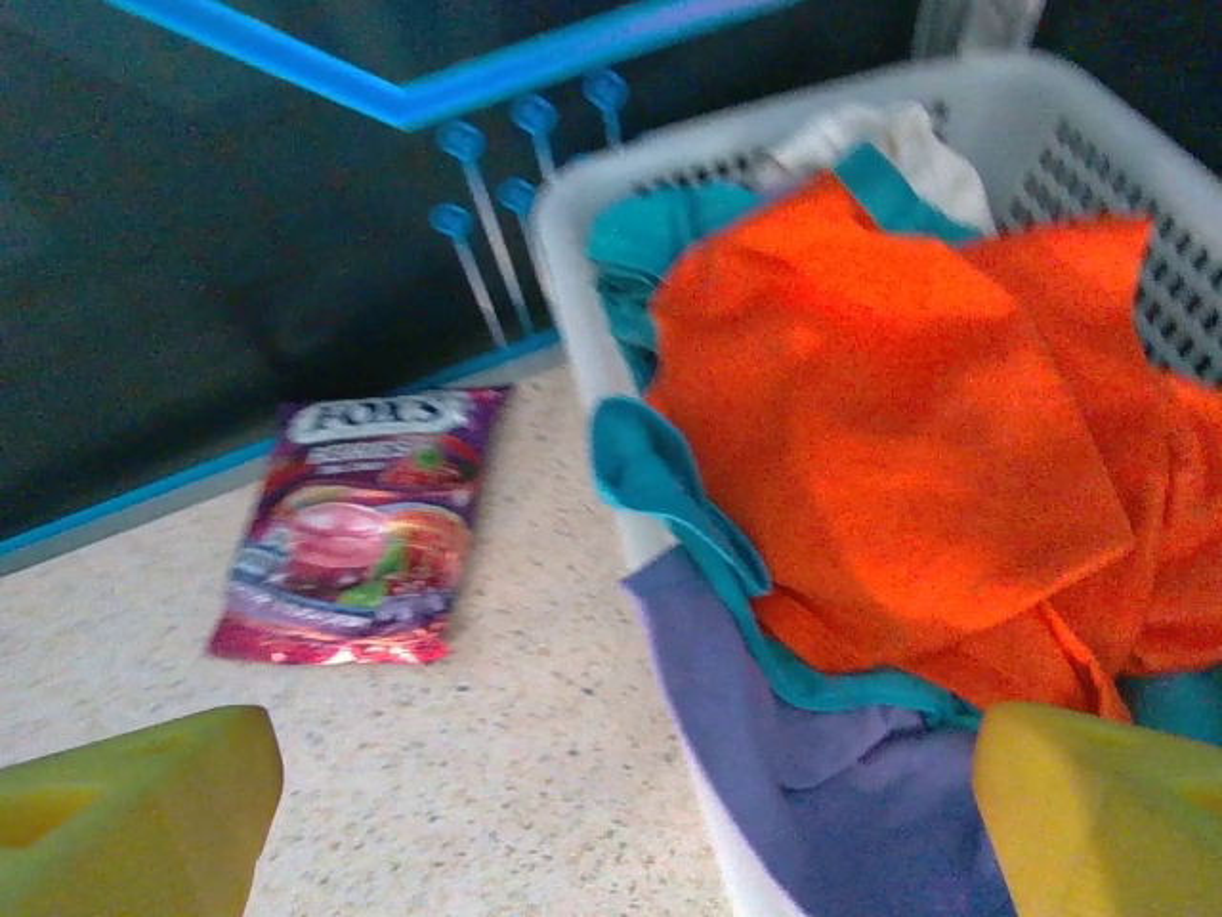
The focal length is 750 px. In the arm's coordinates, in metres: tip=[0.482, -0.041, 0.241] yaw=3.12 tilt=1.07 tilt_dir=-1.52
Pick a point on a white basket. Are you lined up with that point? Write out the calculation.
White basket: pixel (1054, 144)
Spot straight below the gripper: (710, 897)
Gap right in the image ≈ 0.190 m
Gap up in the image ≈ 0.296 m
Image right, in the arm's axes = (cos(yaw), sin(yaw)) = (cos(3.12), sin(3.12)) = (-1.000, 0.022)
Image up, in the arm's axes = (-sin(yaw), cos(yaw)) = (-0.022, -1.000)
Move = gap right * image right + gap up * image up = 0.190 * (-1.000, 0.022) + 0.296 * (-0.022, -1.000) = (-0.197, -0.292) m
Goal = tip + move = (0.482, -0.041) + (-0.197, -0.292) = (0.285, -0.333) m
Distance to move = sqrt((-0.197)^2 + (-0.292)^2) = 0.352 m
Lined up (within 0.02 m)? 0.352 >= 0.02, so no
